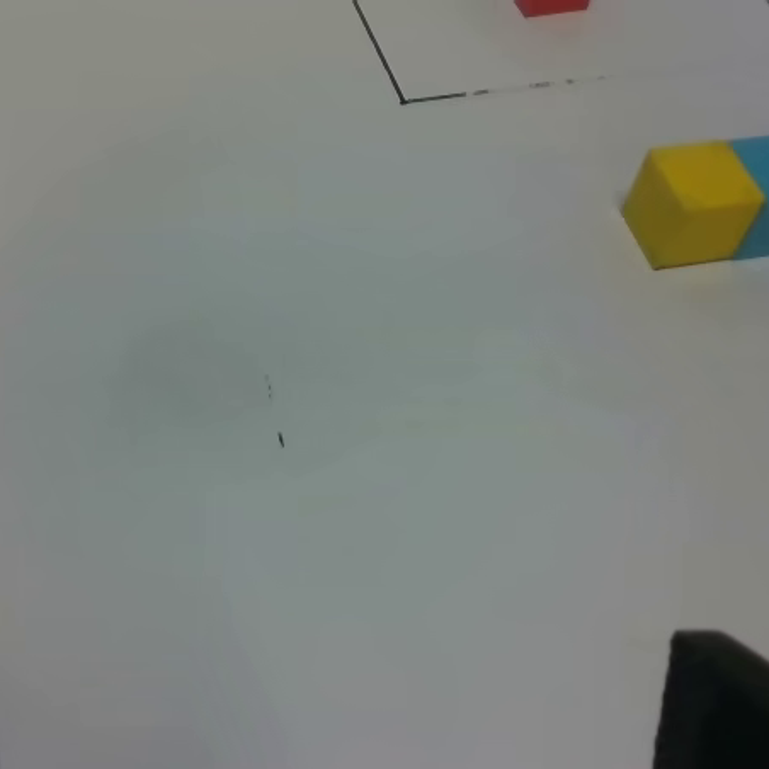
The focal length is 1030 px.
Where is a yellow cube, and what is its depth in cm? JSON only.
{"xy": [693, 205], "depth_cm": 44.3}
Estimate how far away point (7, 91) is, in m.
0.518
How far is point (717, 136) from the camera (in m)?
0.530
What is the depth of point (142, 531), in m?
0.382
